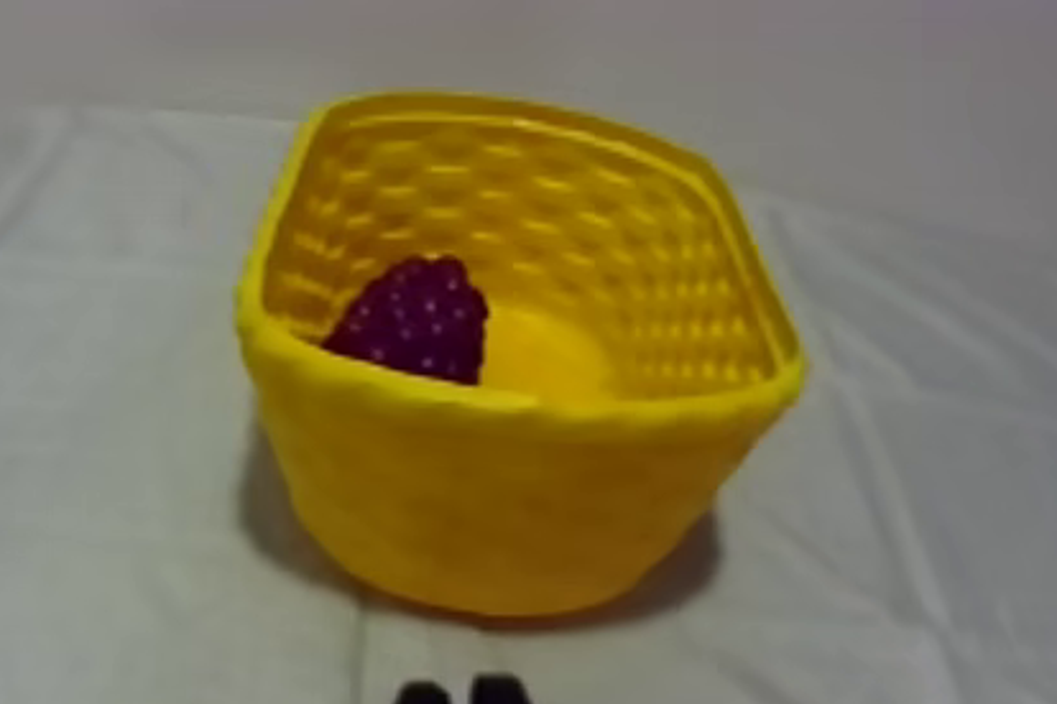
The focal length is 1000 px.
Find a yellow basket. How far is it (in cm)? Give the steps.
Position in the image: (499, 493)
Edges: (245, 272), (751, 440)
Apparent span = √((751 - 245)² + (440 - 272)²) = 533 px
True span ≈ 16.0 cm
Depth = focal length × true span / apparent span = 1000 × 16.0 / 533 = 30.0 cm
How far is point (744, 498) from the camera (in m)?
0.416
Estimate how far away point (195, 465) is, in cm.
37.5
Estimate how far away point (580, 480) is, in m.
0.287
